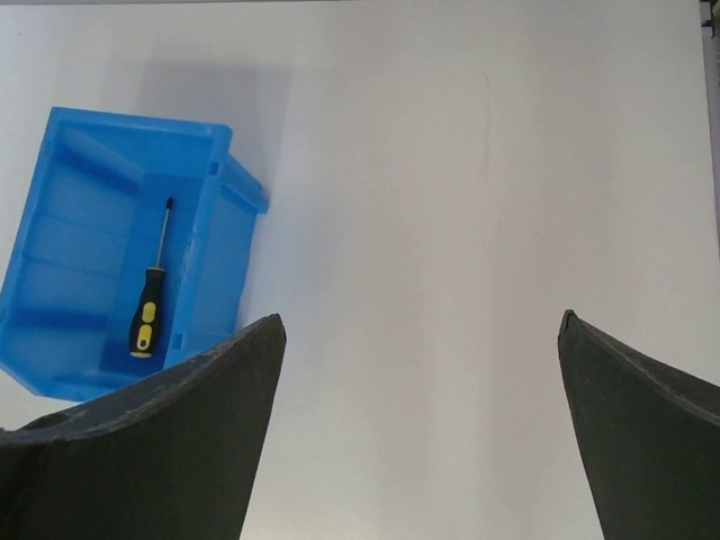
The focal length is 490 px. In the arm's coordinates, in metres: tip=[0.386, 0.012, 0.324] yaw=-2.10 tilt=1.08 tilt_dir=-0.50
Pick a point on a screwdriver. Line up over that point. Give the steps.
Screwdriver: at (147, 320)
Going straight down, the gripper lands at: (440, 349)
Offset right in the picture ≈ -0.272 m
Offset up in the picture ≈ 0.027 m
Picture right, in the arm's axes = (cos(yaw), sin(yaw)) = (cos(-2.10), sin(-2.10)) = (-0.505, -0.863)
Picture up, in the arm's axes = (-sin(yaw), cos(yaw)) = (0.863, -0.505)
Move = offset right × picture right + offset up × picture up = -0.272 × (-0.505, -0.863) + 0.027 × (0.863, -0.505) = (0.161, 0.221) m
Goal = tip + move = (0.386, 0.012) + (0.161, 0.221) = (0.547, 0.233) m
Length of the move = √(0.161² + 0.221²) = 0.273 m
Lined up already (within 0.02 m)? 0.273 ≥ 0.02, so no
